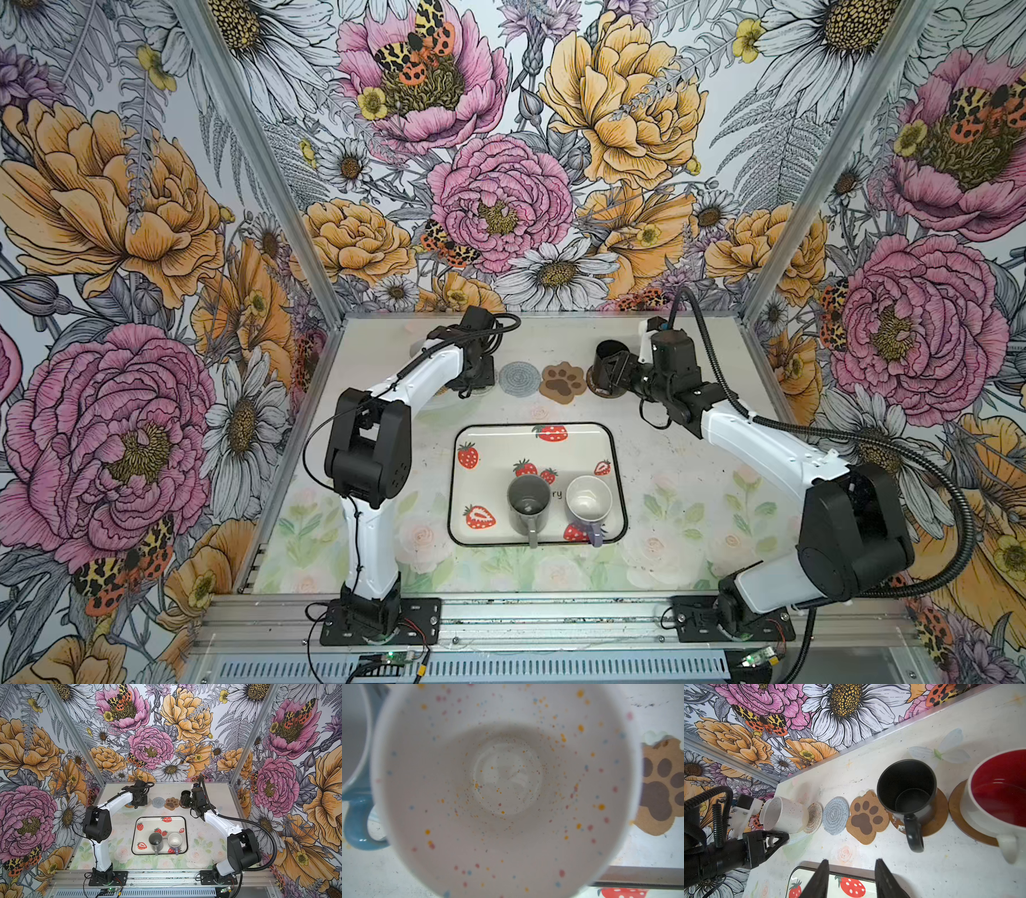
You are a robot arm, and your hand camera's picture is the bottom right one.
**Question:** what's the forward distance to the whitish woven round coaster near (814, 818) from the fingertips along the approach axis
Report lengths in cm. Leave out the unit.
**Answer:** 28.0

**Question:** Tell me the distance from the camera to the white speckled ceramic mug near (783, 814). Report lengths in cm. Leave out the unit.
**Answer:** 31.3

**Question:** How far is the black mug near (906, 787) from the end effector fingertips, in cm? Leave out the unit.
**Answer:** 20.4

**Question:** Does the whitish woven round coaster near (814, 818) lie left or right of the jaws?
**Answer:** left

